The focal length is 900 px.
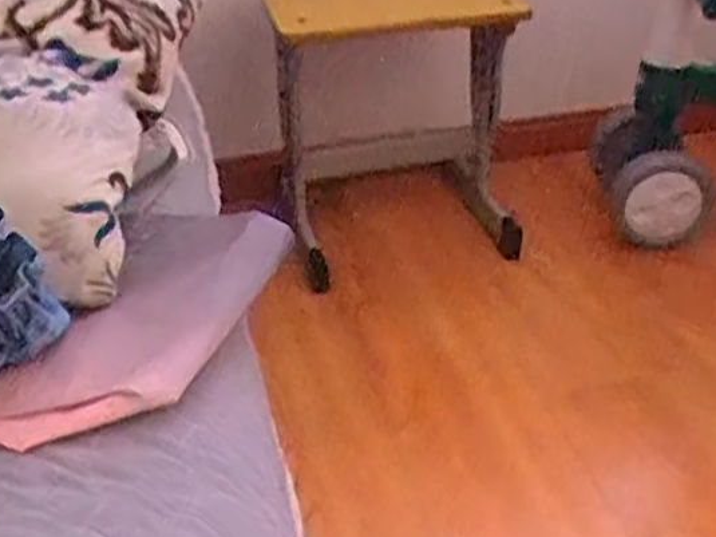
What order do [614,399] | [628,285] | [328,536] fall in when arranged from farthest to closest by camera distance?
[628,285], [614,399], [328,536]

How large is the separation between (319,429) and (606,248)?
2.078 feet

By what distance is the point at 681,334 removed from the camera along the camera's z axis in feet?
3.95

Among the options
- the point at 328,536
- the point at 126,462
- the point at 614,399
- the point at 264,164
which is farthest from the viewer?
the point at 264,164

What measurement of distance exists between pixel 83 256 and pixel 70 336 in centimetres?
5.4

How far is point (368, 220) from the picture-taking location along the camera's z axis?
1.46 metres

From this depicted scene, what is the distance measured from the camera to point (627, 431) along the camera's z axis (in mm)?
1103

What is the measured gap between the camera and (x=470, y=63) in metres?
1.37

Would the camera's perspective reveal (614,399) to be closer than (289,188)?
Yes

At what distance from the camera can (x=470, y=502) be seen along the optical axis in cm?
99.5

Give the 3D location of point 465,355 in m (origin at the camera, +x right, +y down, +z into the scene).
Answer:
(0.138, 0.112, 1.150)

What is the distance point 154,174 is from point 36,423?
280 mm

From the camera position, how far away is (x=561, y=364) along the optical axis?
117.1 centimetres

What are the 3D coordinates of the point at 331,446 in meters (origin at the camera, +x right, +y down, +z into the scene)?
(-0.031, 0.206, 1.042)

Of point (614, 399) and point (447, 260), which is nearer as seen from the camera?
point (614, 399)

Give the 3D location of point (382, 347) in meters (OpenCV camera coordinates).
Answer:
(0.032, 0.105, 1.189)

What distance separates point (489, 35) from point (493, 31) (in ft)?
0.04

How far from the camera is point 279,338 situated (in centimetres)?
121.1

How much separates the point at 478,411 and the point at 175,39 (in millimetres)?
565

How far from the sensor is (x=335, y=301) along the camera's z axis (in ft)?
4.25

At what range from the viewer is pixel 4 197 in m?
0.58

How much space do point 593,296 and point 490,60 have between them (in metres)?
0.38

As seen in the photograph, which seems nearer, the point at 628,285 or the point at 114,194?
the point at 114,194
